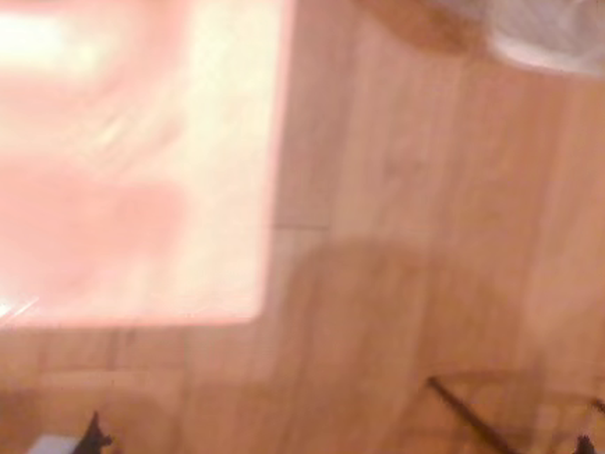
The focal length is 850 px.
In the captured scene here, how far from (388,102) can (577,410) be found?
37.3 centimetres

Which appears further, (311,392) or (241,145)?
(311,392)

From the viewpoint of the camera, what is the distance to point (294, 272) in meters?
0.643

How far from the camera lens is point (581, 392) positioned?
2.594 feet

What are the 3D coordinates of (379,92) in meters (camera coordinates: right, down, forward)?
(0.057, -0.098, 0.621)

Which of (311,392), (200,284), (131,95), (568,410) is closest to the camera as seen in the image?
(131,95)

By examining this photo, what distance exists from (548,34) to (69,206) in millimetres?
294

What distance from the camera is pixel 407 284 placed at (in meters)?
0.686

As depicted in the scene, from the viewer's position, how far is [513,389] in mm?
761

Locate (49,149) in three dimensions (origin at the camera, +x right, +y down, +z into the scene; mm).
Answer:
(-92, -28, 315)

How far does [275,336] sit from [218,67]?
366 millimetres

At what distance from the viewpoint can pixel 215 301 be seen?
359 millimetres

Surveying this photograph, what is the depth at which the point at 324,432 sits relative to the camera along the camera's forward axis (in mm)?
701

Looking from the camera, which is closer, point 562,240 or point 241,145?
point 241,145

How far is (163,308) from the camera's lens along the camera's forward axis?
0.352 meters

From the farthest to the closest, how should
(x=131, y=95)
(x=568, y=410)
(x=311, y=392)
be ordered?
1. (x=568, y=410)
2. (x=311, y=392)
3. (x=131, y=95)

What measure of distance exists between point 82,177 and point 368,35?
33.0 cm

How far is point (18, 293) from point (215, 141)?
94 mm

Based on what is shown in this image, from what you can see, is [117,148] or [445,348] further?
[445,348]

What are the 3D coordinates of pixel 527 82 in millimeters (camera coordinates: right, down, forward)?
(176, -113, 661)

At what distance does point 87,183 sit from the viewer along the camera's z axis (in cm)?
32.3

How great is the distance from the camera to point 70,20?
0.300 metres
